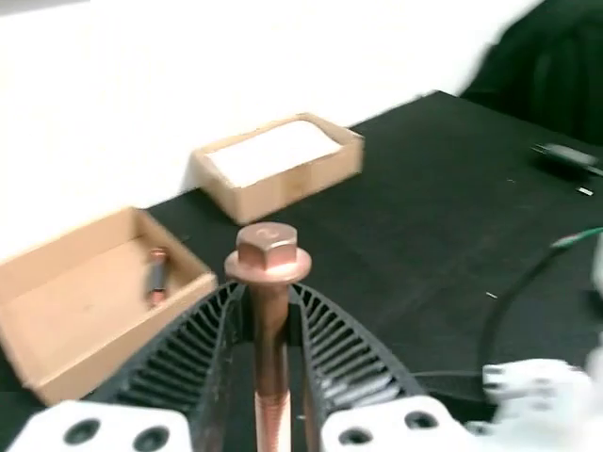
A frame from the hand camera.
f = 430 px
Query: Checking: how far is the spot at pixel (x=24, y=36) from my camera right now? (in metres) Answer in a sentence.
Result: The spot at pixel (x=24, y=36) has a depth from the camera of 0.347 m.
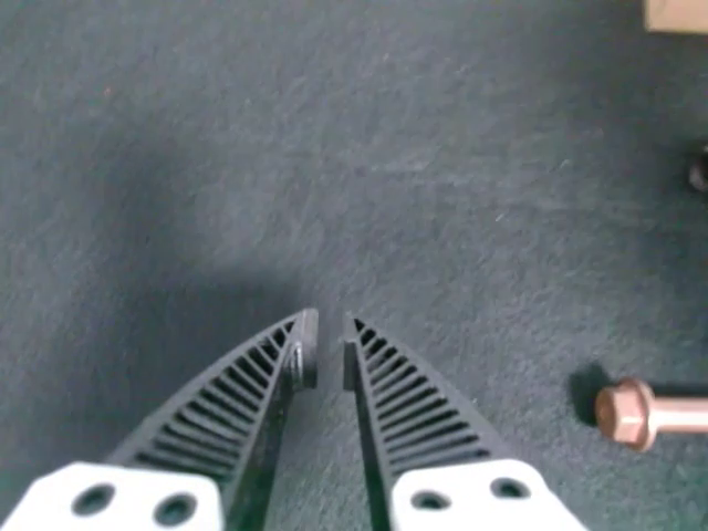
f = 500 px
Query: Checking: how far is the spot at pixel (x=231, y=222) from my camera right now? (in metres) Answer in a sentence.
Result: The spot at pixel (x=231, y=222) has a depth from the camera of 0.182 m.
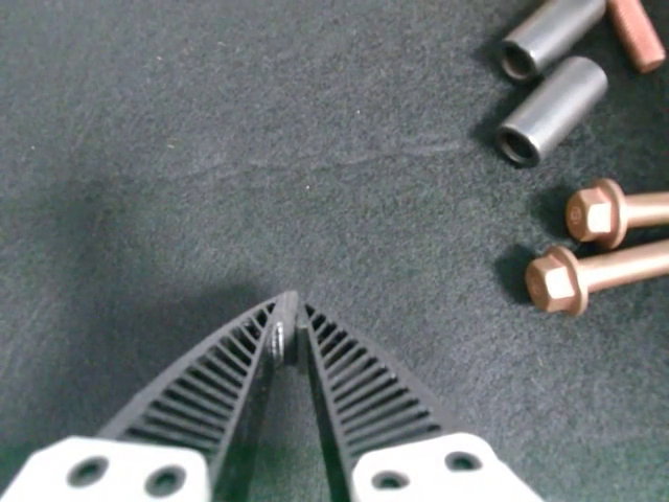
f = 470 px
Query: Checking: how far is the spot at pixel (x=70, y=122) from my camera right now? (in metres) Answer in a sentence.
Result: The spot at pixel (x=70, y=122) has a depth from the camera of 0.181 m.
